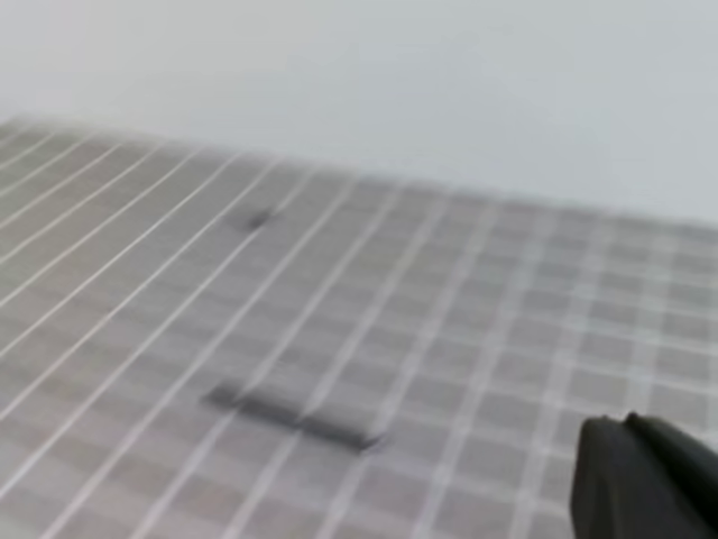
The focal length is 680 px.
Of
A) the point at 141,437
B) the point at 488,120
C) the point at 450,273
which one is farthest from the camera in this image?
the point at 488,120

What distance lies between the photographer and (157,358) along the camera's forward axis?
494 mm

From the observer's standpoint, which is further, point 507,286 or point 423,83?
point 423,83

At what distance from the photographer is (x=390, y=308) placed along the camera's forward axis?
52.5cm

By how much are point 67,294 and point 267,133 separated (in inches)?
10.48

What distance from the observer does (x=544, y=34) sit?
1.847ft

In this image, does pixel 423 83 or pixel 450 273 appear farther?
pixel 423 83

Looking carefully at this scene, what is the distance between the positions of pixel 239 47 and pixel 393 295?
0.988ft

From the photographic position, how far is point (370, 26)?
617 millimetres

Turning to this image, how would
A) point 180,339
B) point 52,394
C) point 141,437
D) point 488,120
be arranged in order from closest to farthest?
point 141,437
point 52,394
point 180,339
point 488,120

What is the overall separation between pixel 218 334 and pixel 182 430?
0.300 feet

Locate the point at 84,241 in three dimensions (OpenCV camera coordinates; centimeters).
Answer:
(-23.4, -4.2, 61.2)

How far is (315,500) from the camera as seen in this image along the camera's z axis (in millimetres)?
394

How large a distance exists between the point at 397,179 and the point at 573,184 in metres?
0.166

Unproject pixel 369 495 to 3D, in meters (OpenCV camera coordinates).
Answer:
(0.013, 0.119, 0.394)

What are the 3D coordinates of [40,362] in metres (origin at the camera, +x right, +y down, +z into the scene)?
(-0.222, 0.053, 0.497)

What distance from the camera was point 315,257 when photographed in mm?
581

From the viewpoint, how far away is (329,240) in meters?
0.600

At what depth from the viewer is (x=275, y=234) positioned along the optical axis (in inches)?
24.10

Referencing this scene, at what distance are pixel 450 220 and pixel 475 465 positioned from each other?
0.268 m

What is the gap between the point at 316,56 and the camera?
2.092 feet

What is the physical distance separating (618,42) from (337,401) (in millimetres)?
360

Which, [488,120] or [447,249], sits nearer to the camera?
[447,249]
